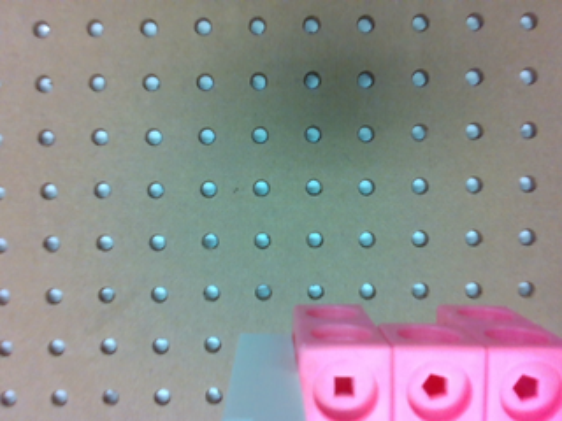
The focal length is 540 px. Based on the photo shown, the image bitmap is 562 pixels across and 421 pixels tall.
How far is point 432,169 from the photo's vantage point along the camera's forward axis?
0.257 m

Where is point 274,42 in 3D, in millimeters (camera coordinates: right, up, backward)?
(-3, 78, -253)

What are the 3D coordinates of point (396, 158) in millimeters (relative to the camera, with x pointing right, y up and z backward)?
(54, 24, -257)

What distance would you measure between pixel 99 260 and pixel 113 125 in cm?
6.5

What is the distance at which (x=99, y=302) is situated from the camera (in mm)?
262

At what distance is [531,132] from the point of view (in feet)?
0.844

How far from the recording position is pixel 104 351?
0.865ft

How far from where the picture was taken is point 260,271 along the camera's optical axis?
0.854 feet

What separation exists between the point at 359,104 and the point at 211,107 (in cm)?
7.0

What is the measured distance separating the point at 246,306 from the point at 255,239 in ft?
0.107

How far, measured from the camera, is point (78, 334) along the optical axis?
0.263m

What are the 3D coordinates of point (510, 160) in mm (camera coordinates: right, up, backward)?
(108, 23, -257)

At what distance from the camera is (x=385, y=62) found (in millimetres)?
254

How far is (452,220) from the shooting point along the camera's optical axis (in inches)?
10.17

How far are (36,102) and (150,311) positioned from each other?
0.113 meters

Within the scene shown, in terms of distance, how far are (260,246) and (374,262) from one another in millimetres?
56

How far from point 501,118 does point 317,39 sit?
0.309 ft

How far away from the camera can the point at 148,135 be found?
258mm
